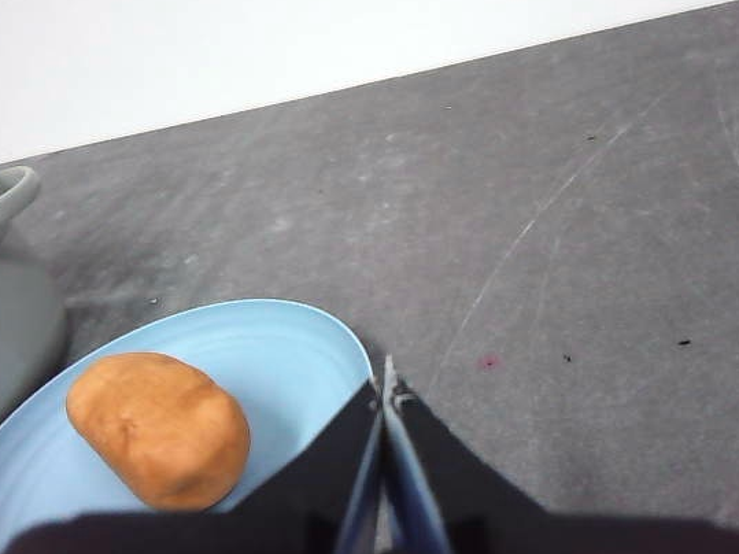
Could you check which is nearer to the camera, the spot at pixel x=62, y=40 or the spot at pixel x=509, y=71?
spot at pixel x=509, y=71

Need to know if the spot at pixel x=82, y=509 is further from the camera than the spot at pixel x=635, y=59.
Nope

For the spot at pixel x=147, y=329 and the spot at pixel x=588, y=37, which is farther from the camera?
spot at pixel x=588, y=37

i need the depth for the spot at pixel x=514, y=25
I need it in centimeters.
70.2

Determine the distance from the spot at pixel x=509, y=71 to the spot at pixel x=514, y=25. I need it in centimeters.
8.8

Checking: how far is the spot at pixel x=82, y=509 from the spot at pixel x=635, y=59? I need it in centimeters.
58.2

